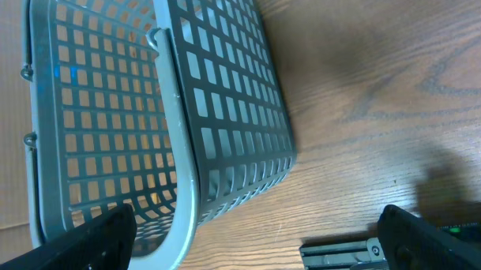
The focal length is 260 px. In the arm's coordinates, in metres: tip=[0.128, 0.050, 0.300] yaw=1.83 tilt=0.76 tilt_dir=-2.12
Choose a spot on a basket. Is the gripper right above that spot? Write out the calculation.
Basket: pixel (201, 120)
Where the gripper would land: (376, 166)
Gap right in the picture ≈ -0.085 m
Gap up in the picture ≈ 0.045 m
Picture right, in the arm's axes = (cos(yaw), sin(yaw)) = (cos(1.83), sin(1.83)) = (-0.256, 0.967)
Picture up, in the arm's axes = (-sin(yaw), cos(yaw)) = (-0.967, -0.256)
Move = gap right · picture right + gap up · picture up = -0.085 · (-0.256, 0.967) + 0.045 · (-0.967, -0.256) = (-0.022, -0.094) m
New position = tip + move = (0.128, 0.050) + (-0.022, -0.094) = (0.106, -0.044) m
Distance to move = √((-0.022)² + (-0.094)²) = 0.097 m
Lined up (within 0.02 m)? 0.097 ≥ 0.02, so no
